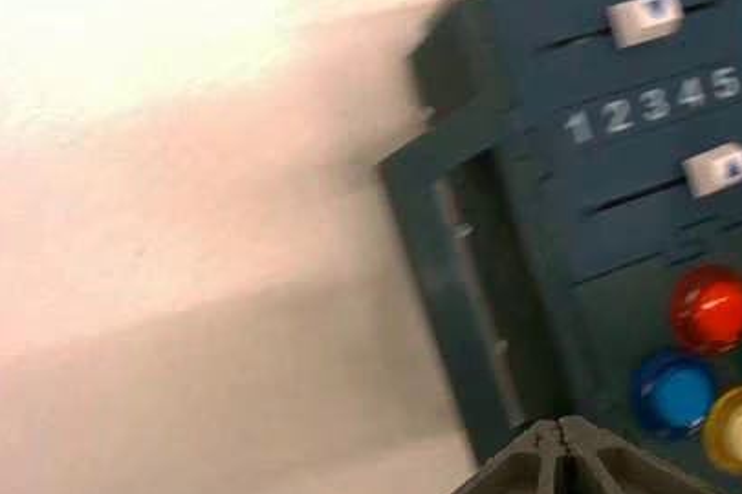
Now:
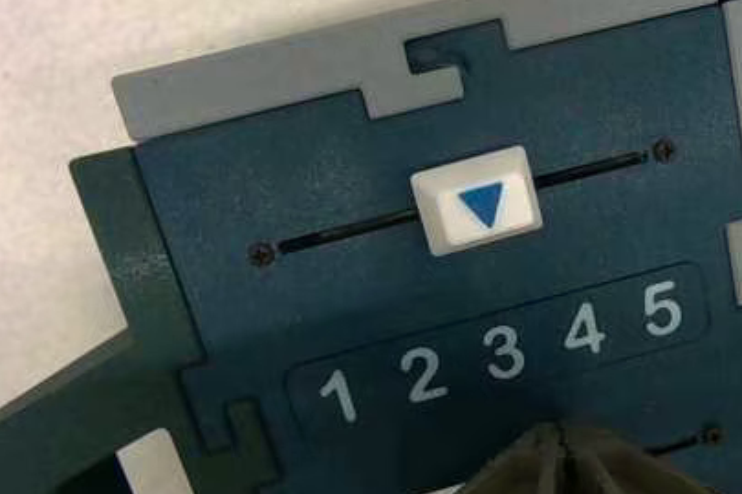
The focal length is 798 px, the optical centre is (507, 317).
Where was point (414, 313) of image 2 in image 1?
[614, 81]
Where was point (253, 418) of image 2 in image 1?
[539, 138]
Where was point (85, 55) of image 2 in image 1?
[340, 14]
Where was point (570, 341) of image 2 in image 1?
[685, 99]
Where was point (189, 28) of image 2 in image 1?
out of view
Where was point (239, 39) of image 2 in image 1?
[428, 4]
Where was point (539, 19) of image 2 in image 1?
out of view
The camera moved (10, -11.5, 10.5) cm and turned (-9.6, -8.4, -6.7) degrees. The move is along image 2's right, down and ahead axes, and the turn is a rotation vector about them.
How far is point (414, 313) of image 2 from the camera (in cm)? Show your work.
In image 1: (614, 81)
Lens distortion: small
Corrected for the turn = (614, 81) rotated by (9.6, 8.4, 6.7) degrees = (786, -62)
Shift in y = -62 − 313 = -375 px
Pixels from centre = -62 − 317 = -379 px
Depth = (focal length × move down − pixels from centre × move ahead) / shift = (798 × (-11.5) − (-379) × 10.5) / (-375) = (-9177 − (-3979.5)) / (-375) = -5197.5 / (-375) = 13.9 cm
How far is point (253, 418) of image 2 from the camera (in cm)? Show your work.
In image 1: (539, 138)
Lens distortion: small
Corrected for the turn = (539, 138) rotated by (9.6, 8.4, 6.7) degrees = (693, -2)
Shift in x = 693 − 253 = 440 px
Pixels from centre = 693 − 507 = 186 px
Depth = (focal length × move right − pixels from centre × move ahead) / shift = (798 × 10 − 186 × 10.5) / 440 = (7980 − 1953) / 440 = 6027 / 440 = 13.7 cm
